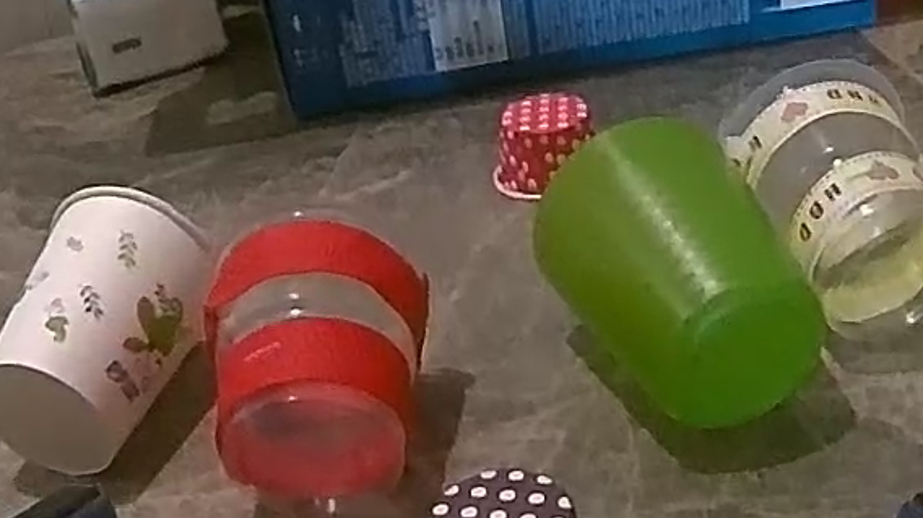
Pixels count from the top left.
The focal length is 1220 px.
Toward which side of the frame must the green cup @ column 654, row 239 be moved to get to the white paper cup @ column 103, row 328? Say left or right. Left.
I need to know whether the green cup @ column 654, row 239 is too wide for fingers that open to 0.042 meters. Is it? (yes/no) Yes.
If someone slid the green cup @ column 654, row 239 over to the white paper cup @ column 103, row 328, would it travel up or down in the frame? Down.
